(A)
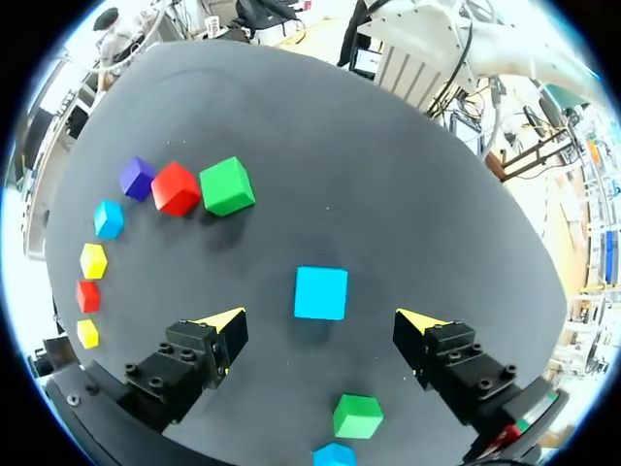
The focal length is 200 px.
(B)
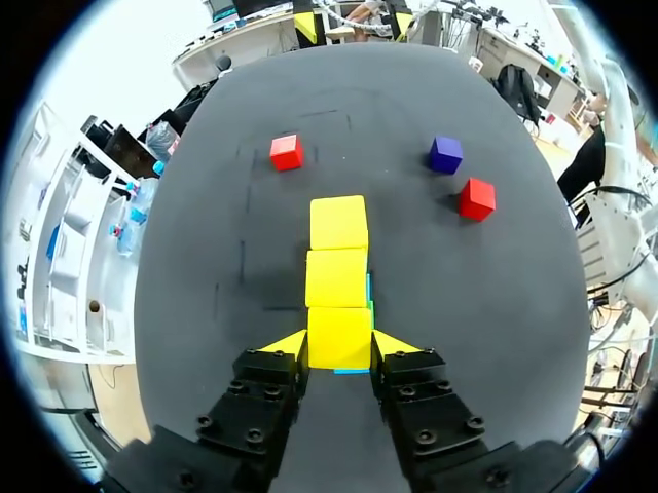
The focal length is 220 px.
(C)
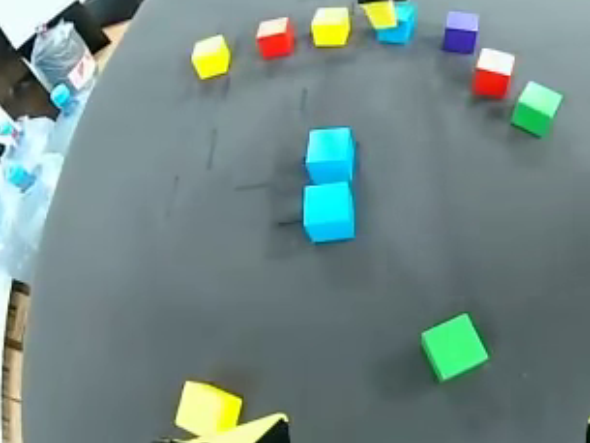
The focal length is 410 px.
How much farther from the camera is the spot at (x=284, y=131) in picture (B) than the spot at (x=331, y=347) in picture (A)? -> 0.130 m.
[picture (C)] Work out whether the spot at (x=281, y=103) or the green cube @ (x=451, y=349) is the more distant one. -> The spot at (x=281, y=103).
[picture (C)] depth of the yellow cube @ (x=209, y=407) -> 0.230 m.
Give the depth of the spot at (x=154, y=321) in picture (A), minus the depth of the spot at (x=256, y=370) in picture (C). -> -0.125 m.
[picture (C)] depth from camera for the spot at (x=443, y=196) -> 0.283 m.
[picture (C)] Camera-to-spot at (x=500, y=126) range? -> 0.300 m.
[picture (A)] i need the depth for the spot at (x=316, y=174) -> 0.156 m.
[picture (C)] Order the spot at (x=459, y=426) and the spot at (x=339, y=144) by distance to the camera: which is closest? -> The spot at (x=459, y=426).
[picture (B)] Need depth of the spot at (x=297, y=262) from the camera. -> 0.208 m.
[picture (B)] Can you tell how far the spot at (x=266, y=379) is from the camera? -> 0.073 m.
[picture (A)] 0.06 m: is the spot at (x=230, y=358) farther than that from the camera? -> Yes.
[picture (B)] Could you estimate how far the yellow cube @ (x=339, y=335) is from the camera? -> 0.103 m.
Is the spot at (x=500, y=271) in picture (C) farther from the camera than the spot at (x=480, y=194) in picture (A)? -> Yes.
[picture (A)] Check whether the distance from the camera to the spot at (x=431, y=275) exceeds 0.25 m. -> No.
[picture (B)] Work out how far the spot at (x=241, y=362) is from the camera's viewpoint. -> 0.077 m.
